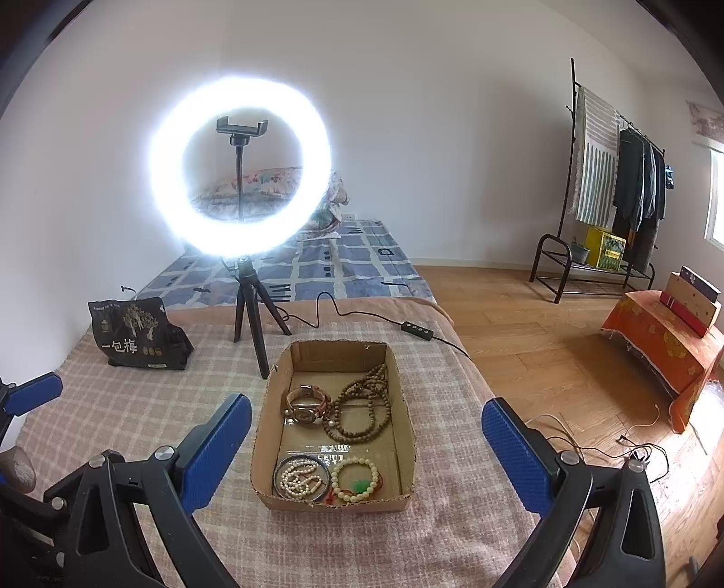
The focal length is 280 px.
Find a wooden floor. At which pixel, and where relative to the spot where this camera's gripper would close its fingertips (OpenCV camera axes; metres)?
[542, 362], offset (0.749, 0.166, 0.862)

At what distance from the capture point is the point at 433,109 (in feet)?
4.342

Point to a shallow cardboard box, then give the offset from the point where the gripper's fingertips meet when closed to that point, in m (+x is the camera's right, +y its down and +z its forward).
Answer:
(401, 410), offset (0.047, 0.088, 0.216)

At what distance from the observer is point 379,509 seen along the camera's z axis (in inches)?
9.43

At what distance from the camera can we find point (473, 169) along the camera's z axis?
1.535m

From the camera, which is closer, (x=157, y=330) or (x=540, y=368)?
(x=157, y=330)

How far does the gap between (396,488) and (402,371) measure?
0.739 feet

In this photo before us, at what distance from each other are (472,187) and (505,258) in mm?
613

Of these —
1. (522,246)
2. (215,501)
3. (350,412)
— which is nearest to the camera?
(215,501)

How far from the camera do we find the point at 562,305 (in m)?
1.439

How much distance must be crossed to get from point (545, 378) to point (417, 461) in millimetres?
873

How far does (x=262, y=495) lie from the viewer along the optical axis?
21.7 cm

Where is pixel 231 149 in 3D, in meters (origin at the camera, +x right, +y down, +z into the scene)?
(-0.784, -0.978, 1.302)

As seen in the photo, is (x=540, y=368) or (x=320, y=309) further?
(x=540, y=368)

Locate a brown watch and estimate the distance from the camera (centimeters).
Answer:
[307,403], 39.5 centimeters

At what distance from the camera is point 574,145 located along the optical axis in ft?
3.691

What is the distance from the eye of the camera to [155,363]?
42.3 centimetres

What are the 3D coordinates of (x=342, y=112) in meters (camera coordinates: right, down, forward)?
(-0.126, -1.180, 1.315)

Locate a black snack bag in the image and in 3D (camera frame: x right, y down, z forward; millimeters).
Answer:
[136, 335], at (-444, 41, 407)

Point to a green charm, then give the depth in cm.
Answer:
(362,486), 28.3 cm

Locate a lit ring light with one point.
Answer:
(240, 168)

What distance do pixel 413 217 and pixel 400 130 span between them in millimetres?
576

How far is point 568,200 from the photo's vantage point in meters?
1.400
